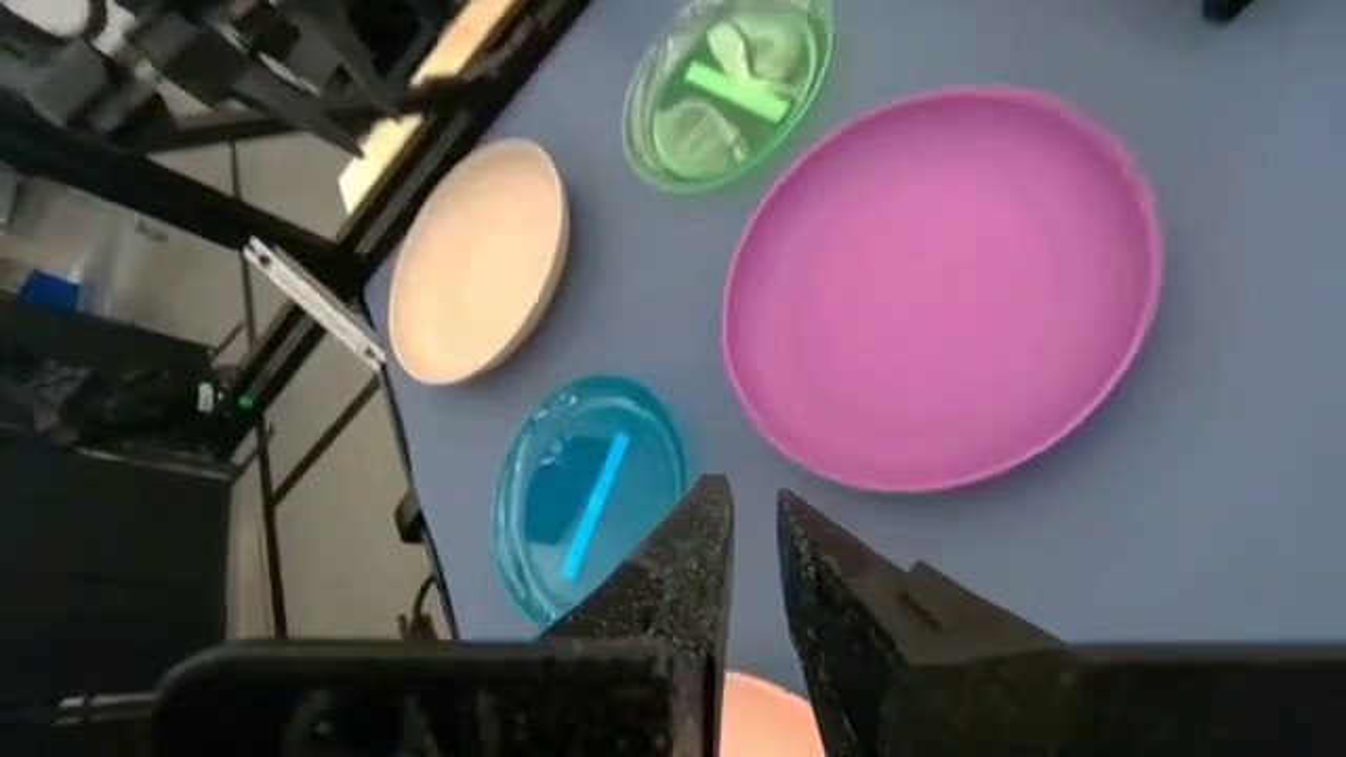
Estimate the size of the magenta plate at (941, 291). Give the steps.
Actual span ≈ 19.3 cm
Opposite edges: (737, 392), (1147, 187)
Span in pixels = √((1147 − 737)² + (392 − 187)²) = 458 px
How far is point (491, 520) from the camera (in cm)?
45.8
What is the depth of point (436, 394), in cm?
54.3
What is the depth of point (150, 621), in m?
2.124
